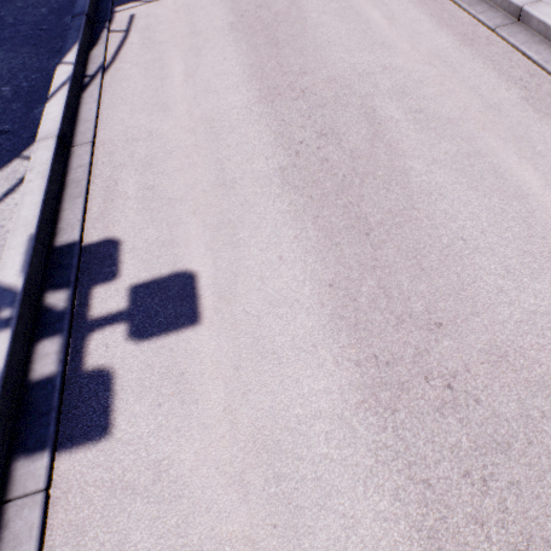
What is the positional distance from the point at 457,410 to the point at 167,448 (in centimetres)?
236

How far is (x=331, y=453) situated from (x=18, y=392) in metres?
2.96

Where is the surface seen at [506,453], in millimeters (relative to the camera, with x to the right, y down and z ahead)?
(1679, 1292, 2577)

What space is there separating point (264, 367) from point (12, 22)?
1240 cm

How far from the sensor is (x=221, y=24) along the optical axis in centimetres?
835

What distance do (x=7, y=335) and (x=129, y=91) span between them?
5.08 meters

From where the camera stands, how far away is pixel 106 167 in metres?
5.96

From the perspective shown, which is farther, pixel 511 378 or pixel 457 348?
pixel 457 348

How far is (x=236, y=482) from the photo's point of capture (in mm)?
2916

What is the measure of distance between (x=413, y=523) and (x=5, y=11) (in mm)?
14977

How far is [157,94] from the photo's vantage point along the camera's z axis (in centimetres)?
703

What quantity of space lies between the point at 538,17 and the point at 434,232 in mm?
4364

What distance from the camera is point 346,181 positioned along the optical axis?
470 centimetres

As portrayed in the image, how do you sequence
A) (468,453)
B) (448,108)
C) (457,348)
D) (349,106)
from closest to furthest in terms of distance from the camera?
1. (468,453)
2. (457,348)
3. (448,108)
4. (349,106)

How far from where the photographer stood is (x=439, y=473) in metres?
2.61

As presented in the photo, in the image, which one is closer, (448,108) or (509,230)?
(509,230)

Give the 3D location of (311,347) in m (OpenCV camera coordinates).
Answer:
(0.34, 0.66, 3.46)

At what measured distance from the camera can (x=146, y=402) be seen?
11.5 feet

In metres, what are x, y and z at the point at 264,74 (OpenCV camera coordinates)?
(-0.15, -3.36, 6.74)

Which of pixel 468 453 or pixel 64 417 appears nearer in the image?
pixel 468 453

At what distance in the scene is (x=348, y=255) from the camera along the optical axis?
4.00 metres

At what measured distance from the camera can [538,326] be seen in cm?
308

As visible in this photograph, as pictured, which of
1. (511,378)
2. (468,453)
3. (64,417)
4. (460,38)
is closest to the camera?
(468,453)
